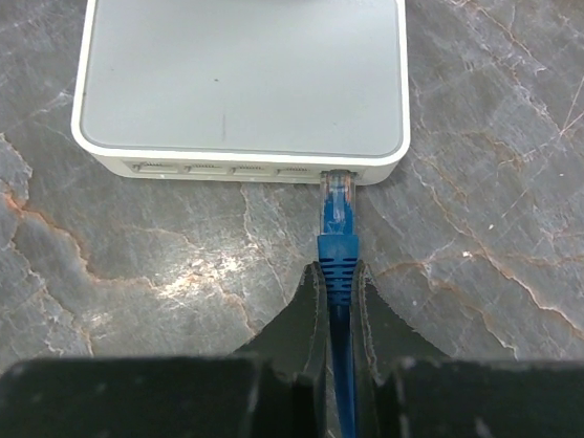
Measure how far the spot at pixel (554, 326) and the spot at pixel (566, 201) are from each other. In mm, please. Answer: 48 millimeters
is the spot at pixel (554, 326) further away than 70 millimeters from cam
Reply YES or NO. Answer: YES
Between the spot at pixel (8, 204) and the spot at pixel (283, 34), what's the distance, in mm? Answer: 106 millimeters
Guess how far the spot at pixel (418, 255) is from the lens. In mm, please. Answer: 157 millimeters
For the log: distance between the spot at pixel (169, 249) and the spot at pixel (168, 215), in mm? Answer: 12 millimeters
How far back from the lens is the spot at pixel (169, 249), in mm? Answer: 157 millimeters
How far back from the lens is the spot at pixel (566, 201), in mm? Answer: 162 millimeters
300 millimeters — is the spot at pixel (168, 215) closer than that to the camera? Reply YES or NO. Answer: YES
